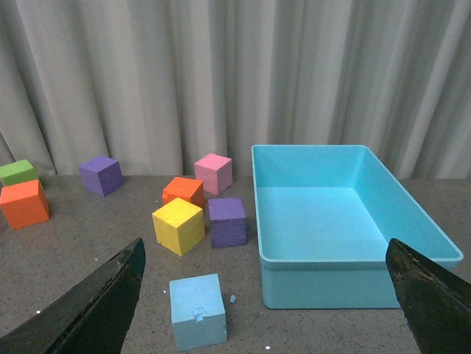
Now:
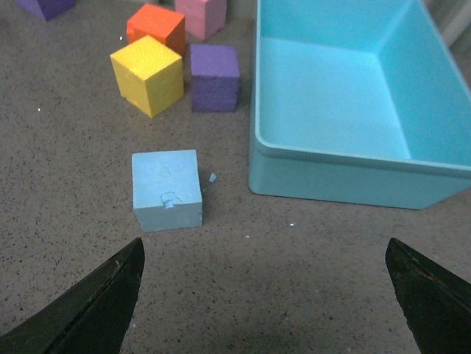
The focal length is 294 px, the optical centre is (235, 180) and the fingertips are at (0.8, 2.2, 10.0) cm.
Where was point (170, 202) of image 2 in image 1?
[200, 316]
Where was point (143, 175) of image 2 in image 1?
[179, 296]
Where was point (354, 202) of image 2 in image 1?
[358, 307]
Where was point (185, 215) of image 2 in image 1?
[213, 329]
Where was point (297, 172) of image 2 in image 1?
[298, 281]
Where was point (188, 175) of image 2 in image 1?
[212, 293]
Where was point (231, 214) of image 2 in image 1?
[251, 328]
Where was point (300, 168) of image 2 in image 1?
[300, 278]
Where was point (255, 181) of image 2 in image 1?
[267, 297]
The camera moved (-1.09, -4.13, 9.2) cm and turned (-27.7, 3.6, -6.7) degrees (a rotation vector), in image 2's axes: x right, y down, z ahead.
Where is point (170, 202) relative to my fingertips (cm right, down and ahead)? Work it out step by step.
Same point in image 1: (200, 316)
Lens distortion: small
With the camera's turn undone = (200, 316) rotated by (27.7, -3.6, 6.7) degrees = (178, 160)
Disparity in y = 160 − 202 = -42 px
Pixels from centre = 160 − 180 = -20 px
Depth = (focal length × move down − pixels from centre × move ahead) / disparity = (294 × (-4.13) − (-20) × 9.2) / (-42) = (-1214.22 − (-184)) / (-42) = -1030.22 / (-42) = 24.5 cm
Right of the camera = (x − centre x) × depth / focal length = (170 − 235) × 24.5 / 294 = -5.4 cm
Down from the camera = (y − centre y) × depth / focal length = (202 − 180) × 24.5 / 294 = 1.8 cm
Offset = (right, down, depth) − fingertips = (-5.4, 1.8, 24.5) − (0.8, 2.2, 10.0) = (-6.2, -0.4, 14.5) cm
Would closing now pinch that exact spot? no
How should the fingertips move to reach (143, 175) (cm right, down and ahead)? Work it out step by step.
Same point in image 1: (179, 296)
Lens distortion: small
With the camera's turn undone = (179, 296) rotated by (27.7, -3.6, 6.7) degrees = (159, 141)
Disparity in y = 141 − 175 = -34 px
Pixels from centre = 141 − 180 = -39 px
Depth = (focal length × move down − pixels from centre × move ahead) / disparity = (294 × (-4.13) − (-39) × 9.2) / (-34) = (-1214.22 − (-358.8)) / (-34) = -855.42 / (-34) = 25.2 cm
Right of the camera = (x − centre x) × depth / focal length = (143 − 235) × 25.2 / 294 = -7.9 cm
Down from the camera = (y − centre y) × depth / focal length = (175 − 180) × 25.2 / 294 = -0.4 cm
Offset = (right, down, depth) − fingertips = (-7.9, -0.4, 25.2) − (0.8, 2.2, 10.0) = (-8.7, -2.6, 15.2) cm
Would closing now pinch that exact spot? no
